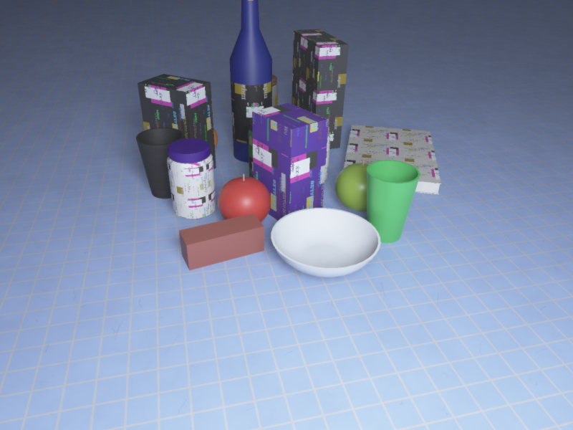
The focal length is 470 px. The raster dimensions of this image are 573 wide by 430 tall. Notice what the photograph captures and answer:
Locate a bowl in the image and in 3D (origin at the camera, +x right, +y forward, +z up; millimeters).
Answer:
[325,241], at (56, 670, -39)

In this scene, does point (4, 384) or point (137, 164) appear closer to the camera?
point (4, 384)

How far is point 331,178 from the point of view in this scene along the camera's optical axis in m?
0.849

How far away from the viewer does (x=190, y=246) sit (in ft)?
1.957

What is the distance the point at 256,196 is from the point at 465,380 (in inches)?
13.94

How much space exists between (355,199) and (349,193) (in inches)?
0.55

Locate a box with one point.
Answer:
[320,77]

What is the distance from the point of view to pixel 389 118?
44.31 inches

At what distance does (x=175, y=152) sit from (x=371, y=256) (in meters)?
0.311

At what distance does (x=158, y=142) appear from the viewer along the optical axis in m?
0.781

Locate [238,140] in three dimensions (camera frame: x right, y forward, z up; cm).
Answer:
(-9.2, 88.5, 14.2)

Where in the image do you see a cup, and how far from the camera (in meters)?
(157, 158), 0.726 meters

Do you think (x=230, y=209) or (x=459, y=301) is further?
(x=230, y=209)

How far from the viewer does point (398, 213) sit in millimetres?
647

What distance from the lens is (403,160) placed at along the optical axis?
870 millimetres

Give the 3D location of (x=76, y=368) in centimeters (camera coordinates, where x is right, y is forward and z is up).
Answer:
(-21.4, 47.6, -15.7)

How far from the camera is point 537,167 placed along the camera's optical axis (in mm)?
908

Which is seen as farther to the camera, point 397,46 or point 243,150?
point 397,46

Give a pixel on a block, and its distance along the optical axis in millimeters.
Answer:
[221, 241], 615 millimeters

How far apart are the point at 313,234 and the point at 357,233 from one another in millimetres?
64

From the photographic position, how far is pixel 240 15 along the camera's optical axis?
238.5 centimetres
